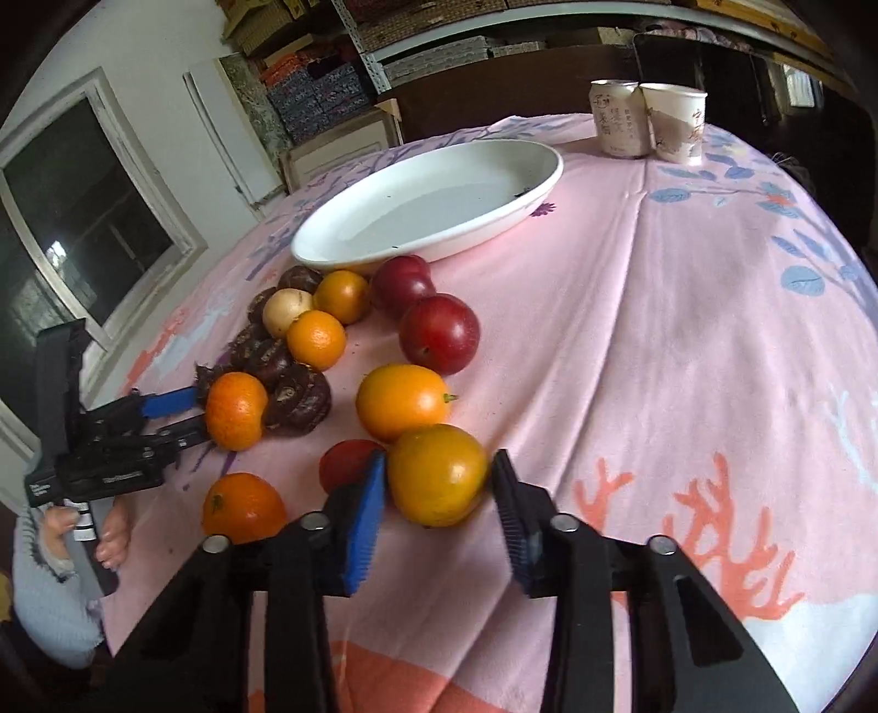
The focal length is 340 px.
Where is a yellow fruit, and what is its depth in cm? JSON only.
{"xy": [437, 466], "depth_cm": 10.5}
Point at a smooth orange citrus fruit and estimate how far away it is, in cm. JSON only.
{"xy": [236, 405], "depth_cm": 16.0}
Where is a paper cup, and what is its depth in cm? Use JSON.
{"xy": [629, 124], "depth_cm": 23.6}
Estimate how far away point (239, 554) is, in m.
0.067
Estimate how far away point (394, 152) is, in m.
0.522
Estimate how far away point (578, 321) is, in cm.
15.8
